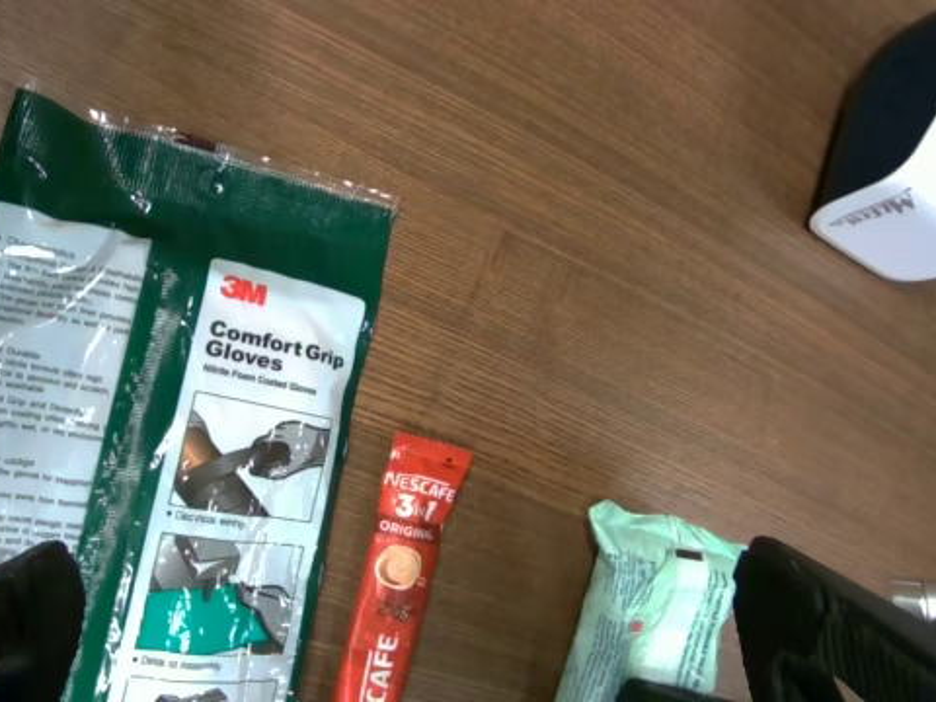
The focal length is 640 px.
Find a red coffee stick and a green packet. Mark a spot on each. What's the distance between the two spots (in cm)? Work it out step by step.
Red coffee stick: at (426, 468), depth ≈ 24.7 cm
Green packet: at (162, 312), depth ≈ 21.2 cm
Offset across the image ≈ 10.7 cm
Depth offset = 24.7 - 21.2 = 3.5 cm
Total distance = √(offset across the image² + depth offset²) = √(10.7² + 3.5²) = 11.3 cm
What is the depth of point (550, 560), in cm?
27.5
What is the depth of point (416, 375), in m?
0.258
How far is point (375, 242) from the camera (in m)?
0.253
